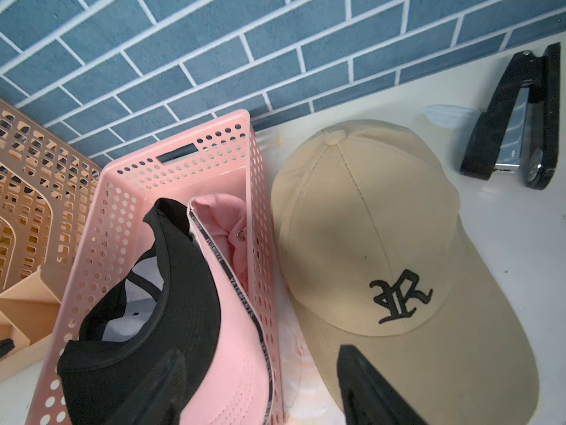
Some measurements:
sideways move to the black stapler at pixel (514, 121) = Right by 27 centimeters.
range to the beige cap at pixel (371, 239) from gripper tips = 14 centimeters.
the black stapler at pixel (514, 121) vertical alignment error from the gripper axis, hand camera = Up by 6 centimeters.
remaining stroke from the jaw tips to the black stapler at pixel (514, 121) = 21 centimeters.
